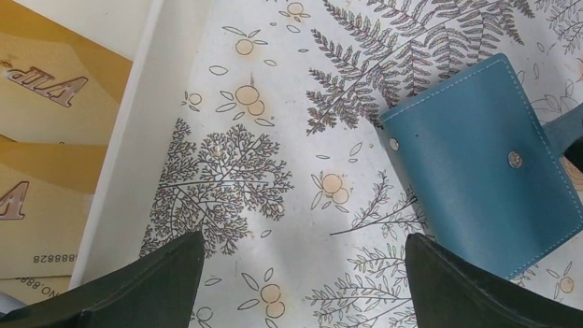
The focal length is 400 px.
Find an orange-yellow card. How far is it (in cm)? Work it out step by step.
Location: (24, 78)
Endpoints: (3, 134), (57, 24)
Size in pixels = √((57 - 3)² + (134 - 24)²) = 123 px
Physical size ≈ 5.3 cm
Depth = focal length · physical size / size in pixels = 400 · 5.3 / 123 = 17.2 cm
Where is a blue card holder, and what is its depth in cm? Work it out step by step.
Location: (476, 150)
Endpoints: (465, 71), (557, 247)
Size in pixels = √((557 - 465)² + (247 - 71)²) = 199 px
Physical size ≈ 10.1 cm
Depth = focal length · physical size / size in pixels = 400 · 10.1 / 199 = 20.3 cm
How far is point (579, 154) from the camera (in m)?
0.179
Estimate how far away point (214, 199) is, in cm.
18.8
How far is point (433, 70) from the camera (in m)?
0.218
